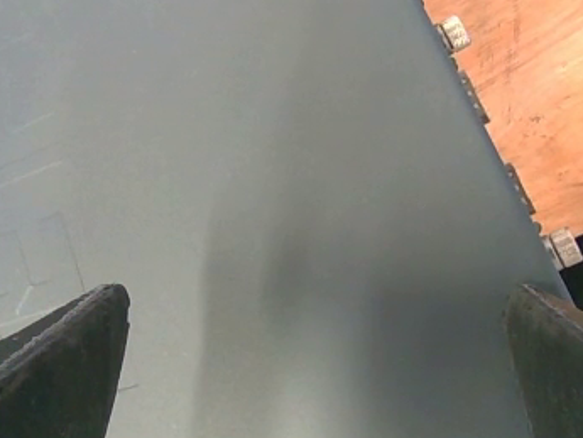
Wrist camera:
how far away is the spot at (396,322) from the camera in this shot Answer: 16.1 cm.
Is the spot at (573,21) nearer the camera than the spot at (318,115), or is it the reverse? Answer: The spot at (318,115).
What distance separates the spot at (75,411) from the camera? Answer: 12.1 cm.
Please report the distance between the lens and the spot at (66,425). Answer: 11.6 cm.
